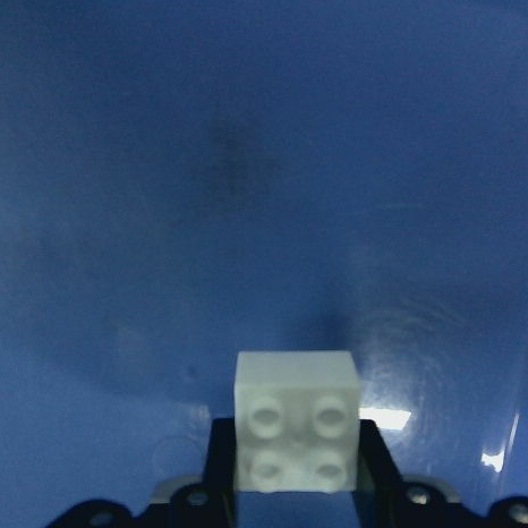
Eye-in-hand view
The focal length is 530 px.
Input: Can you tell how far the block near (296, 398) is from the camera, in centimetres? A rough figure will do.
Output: 14 cm
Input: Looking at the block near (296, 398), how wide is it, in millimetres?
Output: 33 mm
